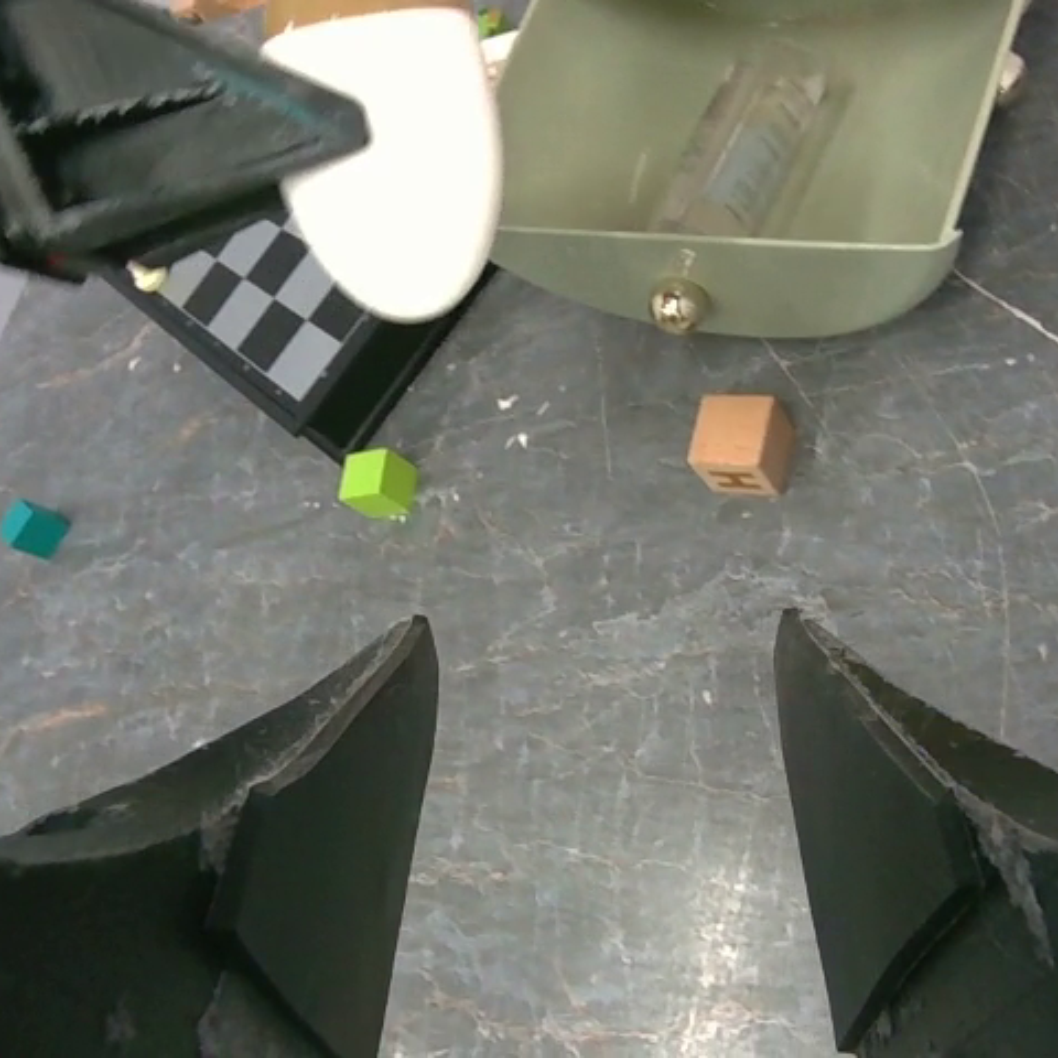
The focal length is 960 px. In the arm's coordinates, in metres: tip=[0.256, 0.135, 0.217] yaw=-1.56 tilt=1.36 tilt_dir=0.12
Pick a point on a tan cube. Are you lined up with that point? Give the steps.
Tan cube: at (746, 430)
Spot straight below the gripper: (884, 824)
Offset right in the image ≈ -0.028 m
Offset up in the image ≈ 0.142 m
Image right, in the arm's axes = (cos(yaw), sin(yaw)) = (cos(-1.56), sin(-1.56)) = (0.011, -1.000)
Image up, in the arm's axes = (-sin(yaw), cos(yaw)) = (1.000, 0.011)
Move = offset right * image right + offset up * image up = -0.028 * (0.011, -1.000) + 0.142 * (1.000, 0.011) = (0.142, 0.030) m
New position = tip + move = (0.256, 0.135) + (0.142, 0.030) = (0.398, 0.165) m
Distance to move = sqrt(0.142^2 + 0.030^2) = 0.145 m
Lined up (within 0.02 m)? 0.145 >= 0.02, so no
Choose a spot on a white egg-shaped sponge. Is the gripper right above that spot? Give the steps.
White egg-shaped sponge: at (395, 210)
Spot straight below the gripper: (884, 824)
Offset right in the image ≈ -0.073 m
Offset up in the image ≈ 0.137 m
Image right, in the arm's axes = (cos(yaw), sin(yaw)) = (cos(-1.56), sin(-1.56)) = (0.011, -1.000)
Image up, in the arm's axes = (-sin(yaw), cos(yaw)) = (1.000, 0.011)
Move = offset right * image right + offset up * image up = -0.073 * (0.011, -1.000) + 0.137 * (1.000, 0.011) = (0.136, 0.075) m
New position = tip + move = (0.256, 0.135) + (0.136, 0.075) = (0.392, 0.210) m
Distance to move = sqrt(0.136^2 + 0.075^2) = 0.155 m
Lined up (within 0.02 m)? 0.155 >= 0.02, so no
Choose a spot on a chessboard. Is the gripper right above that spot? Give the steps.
Chessboard: at (325, 364)
Spot straight below the gripper: (884, 824)
Offset right in the image ≈ -0.239 m
Offset up in the image ≈ 0.232 m
Image right, in the arm's axes = (cos(yaw), sin(yaw)) = (cos(-1.56), sin(-1.56)) = (0.011, -1.000)
Image up, in the arm's axes = (-sin(yaw), cos(yaw)) = (1.000, 0.011)
Move = offset right * image right + offset up * image up = -0.239 * (0.011, -1.000) + 0.232 * (1.000, 0.011) = (0.229, 0.242) m
New position = tip + move = (0.256, 0.135) + (0.229, 0.242) = (0.485, 0.377) m
Distance to move = sqrt(0.229^2 + 0.242^2) = 0.333 m
Lined up (within 0.02 m)? 0.333 >= 0.02, so no
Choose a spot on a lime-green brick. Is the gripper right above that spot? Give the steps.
Lime-green brick: at (375, 474)
Spot straight below the gripper: (884, 824)
Offset right in the image ≈ -0.210 m
Offset up in the image ≈ 0.169 m
Image right, in the arm's axes = (cos(yaw), sin(yaw)) = (cos(-1.56), sin(-1.56)) = (0.011, -1.000)
Image up, in the arm's axes = (-sin(yaw), cos(yaw)) = (1.000, 0.011)
Move = offset right * image right + offset up * image up = -0.210 * (0.011, -1.000) + 0.169 * (1.000, 0.011) = (0.167, 0.212) m
New position = tip + move = (0.256, 0.135) + (0.167, 0.212) = (0.423, 0.347) m
Distance to move = sqrt(0.167^2 + 0.212^2) = 0.270 m
Lined up (within 0.02 m)? 0.270 >= 0.02, so no
